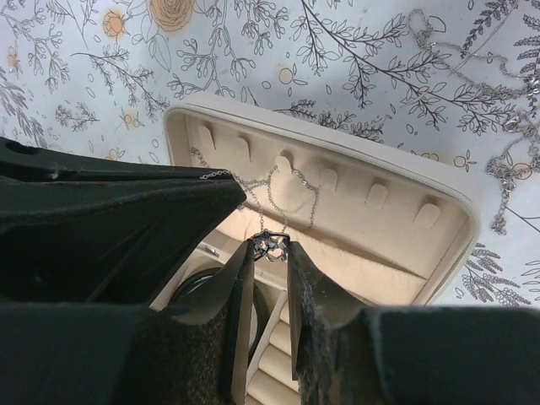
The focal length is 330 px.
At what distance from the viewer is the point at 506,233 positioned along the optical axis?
6.71 inches

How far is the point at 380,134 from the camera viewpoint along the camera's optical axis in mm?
183

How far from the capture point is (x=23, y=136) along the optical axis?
0.32 m

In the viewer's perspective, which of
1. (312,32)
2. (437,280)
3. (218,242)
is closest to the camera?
(437,280)

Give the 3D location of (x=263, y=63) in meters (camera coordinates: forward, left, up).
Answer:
(0.200, 0.006, 0.087)

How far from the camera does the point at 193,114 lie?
0.16 meters

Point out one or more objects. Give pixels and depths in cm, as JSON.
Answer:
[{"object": "small pendant", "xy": [270, 245], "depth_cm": 14.2}]

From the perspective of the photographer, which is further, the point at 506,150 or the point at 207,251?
the point at 207,251

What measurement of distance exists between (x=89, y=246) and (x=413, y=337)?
11.1cm

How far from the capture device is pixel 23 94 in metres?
0.30

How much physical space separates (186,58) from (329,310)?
20.4 cm

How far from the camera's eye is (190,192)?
12.9 cm

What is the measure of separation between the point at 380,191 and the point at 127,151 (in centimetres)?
20.7

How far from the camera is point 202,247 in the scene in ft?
0.76

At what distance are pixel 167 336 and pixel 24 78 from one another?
362 mm

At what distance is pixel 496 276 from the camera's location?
0.18 meters

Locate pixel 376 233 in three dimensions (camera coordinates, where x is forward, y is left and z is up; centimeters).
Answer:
(16.7, -5.3, -1.4)
